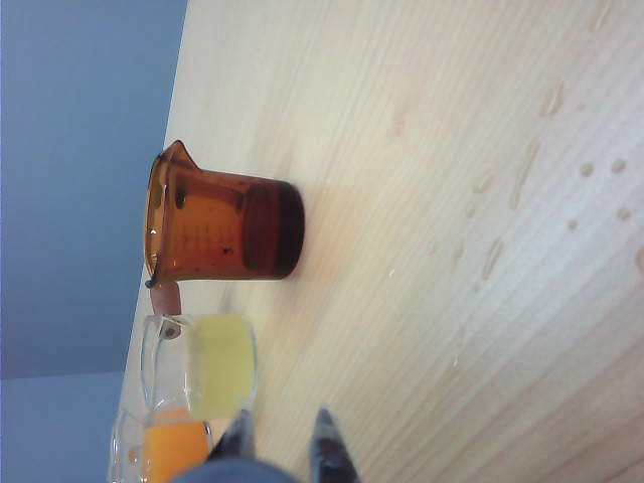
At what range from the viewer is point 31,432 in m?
2.12

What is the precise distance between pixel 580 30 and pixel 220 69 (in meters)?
0.31

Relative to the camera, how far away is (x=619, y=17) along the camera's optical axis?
8.9 centimetres

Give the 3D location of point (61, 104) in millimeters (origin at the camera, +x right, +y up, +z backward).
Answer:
(-886, 453, -1532)

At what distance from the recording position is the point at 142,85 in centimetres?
158.2

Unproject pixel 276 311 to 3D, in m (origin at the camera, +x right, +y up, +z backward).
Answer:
(-0.026, -0.037, -0.234)

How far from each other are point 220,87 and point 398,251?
10.61 inches

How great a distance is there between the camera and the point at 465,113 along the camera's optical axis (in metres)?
0.12

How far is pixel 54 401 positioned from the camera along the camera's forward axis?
2.28 metres

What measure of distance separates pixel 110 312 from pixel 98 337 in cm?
18.6

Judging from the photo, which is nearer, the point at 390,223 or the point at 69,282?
the point at 390,223

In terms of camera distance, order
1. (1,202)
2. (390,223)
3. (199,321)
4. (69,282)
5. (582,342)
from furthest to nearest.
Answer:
(69,282), (1,202), (199,321), (390,223), (582,342)

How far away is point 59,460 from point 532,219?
2.54 metres

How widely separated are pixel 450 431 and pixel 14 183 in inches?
76.33

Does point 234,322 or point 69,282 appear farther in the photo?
point 69,282

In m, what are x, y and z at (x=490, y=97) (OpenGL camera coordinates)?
(0.041, 0.036, -0.117)

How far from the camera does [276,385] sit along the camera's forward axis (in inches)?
8.99

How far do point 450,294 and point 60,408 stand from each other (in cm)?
265.9

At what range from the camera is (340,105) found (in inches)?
7.37

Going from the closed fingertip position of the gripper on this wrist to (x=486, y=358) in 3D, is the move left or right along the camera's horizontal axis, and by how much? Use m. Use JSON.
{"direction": "right", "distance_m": 0.048}

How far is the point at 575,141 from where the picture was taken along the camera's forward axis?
0.10 meters

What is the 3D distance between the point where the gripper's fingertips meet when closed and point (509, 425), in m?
0.05

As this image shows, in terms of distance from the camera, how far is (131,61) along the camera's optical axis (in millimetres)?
1522

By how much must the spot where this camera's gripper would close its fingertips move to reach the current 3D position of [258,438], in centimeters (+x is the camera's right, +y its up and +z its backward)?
(-2.8, -6.9, -15.0)

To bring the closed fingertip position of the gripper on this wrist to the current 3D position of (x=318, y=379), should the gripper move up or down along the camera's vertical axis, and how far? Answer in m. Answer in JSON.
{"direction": "down", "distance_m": 0.021}

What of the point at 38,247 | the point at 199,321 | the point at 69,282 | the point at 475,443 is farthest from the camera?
the point at 69,282

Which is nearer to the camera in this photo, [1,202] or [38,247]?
[1,202]
